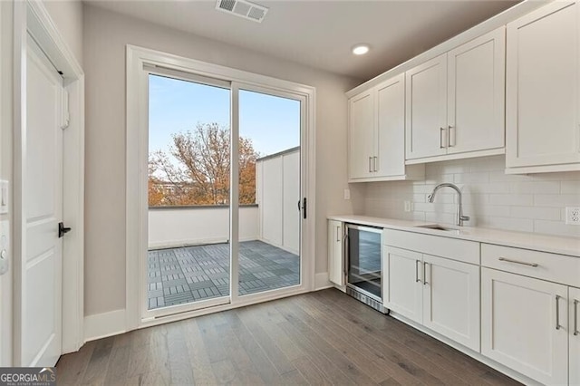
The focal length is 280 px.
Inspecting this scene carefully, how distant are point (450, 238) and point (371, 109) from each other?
68.1 inches

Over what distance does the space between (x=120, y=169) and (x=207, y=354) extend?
5.39 ft

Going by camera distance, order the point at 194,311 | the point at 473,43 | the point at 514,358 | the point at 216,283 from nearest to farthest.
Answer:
the point at 514,358, the point at 473,43, the point at 194,311, the point at 216,283

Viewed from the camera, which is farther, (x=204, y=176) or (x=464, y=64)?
(x=204, y=176)

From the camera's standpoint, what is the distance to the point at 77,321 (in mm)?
2066

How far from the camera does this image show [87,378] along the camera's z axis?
5.73ft

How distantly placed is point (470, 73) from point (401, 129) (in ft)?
2.46

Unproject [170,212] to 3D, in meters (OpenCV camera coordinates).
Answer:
(-1.36, 0.22, 3.14)

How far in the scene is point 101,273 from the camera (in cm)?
227

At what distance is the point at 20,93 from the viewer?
108 centimetres

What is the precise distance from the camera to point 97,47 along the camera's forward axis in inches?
88.5

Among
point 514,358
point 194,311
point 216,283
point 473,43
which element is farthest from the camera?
point 216,283

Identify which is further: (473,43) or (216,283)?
(216,283)

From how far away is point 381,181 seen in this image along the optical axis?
133 inches

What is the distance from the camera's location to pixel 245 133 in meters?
3.01

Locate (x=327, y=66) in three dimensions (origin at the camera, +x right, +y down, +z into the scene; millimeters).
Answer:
(448, -1506, 3291)

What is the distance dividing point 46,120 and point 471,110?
2979 millimetres

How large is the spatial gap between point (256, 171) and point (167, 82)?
4.10ft

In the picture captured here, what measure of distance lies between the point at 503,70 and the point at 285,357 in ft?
8.43

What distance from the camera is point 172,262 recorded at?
374cm

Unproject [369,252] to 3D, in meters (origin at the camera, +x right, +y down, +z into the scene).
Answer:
(0.83, 0.62, 2.89)

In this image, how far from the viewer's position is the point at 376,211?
11.5 feet

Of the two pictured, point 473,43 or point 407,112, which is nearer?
point 473,43
